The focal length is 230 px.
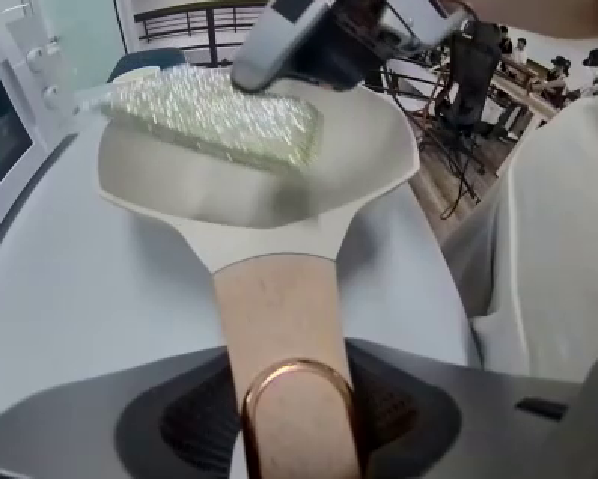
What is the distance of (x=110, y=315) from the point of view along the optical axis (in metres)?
0.16

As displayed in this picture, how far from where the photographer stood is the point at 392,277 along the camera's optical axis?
21.2 cm

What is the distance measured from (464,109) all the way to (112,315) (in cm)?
228.8

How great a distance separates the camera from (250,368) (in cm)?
8.7

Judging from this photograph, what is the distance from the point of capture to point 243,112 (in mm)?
132

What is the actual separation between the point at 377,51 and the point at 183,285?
0.25 meters

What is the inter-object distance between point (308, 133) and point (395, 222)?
0.16 meters

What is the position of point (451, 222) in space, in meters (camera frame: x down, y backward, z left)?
(-0.102, -1.283, -0.952)

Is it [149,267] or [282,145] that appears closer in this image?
[282,145]

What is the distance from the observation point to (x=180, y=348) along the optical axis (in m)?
0.15

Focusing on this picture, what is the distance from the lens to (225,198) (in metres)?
0.24

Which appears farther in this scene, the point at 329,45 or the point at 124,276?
the point at 124,276

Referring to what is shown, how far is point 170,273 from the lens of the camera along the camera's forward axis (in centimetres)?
18.9

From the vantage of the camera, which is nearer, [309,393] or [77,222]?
[309,393]

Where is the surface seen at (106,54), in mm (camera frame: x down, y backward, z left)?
(-1574, -1187, 1615)

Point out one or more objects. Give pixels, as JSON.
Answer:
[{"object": "handle", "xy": [283, 320]}]

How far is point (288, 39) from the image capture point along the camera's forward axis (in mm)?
108

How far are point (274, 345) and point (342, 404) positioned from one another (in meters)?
0.04
